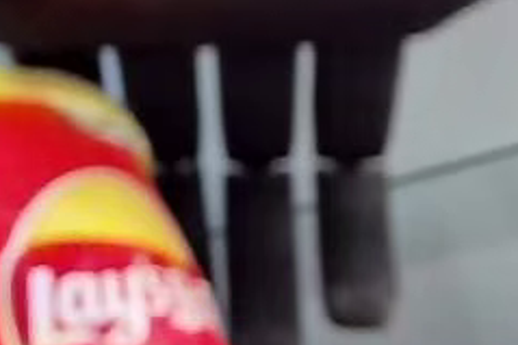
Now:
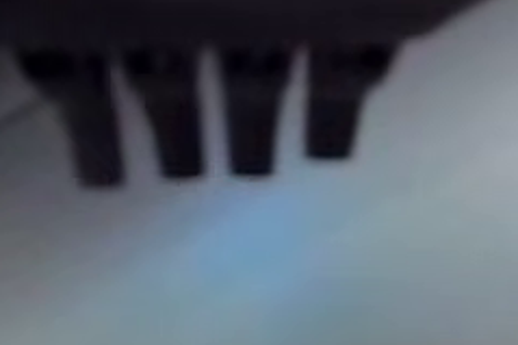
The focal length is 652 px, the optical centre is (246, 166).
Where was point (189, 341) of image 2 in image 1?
out of view
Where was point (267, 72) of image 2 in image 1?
on the gripper
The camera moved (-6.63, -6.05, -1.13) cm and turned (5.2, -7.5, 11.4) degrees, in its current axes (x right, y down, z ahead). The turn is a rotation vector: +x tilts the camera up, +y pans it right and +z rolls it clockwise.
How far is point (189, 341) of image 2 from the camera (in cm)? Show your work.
Match in image 1: out of view, so can't triangulate
Estimated depth ≈ 37.2 cm
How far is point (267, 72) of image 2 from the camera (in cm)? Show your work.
Match in image 1: it moves with the camera, so can't triangulate
Estimated depth ≈ 10.5 cm
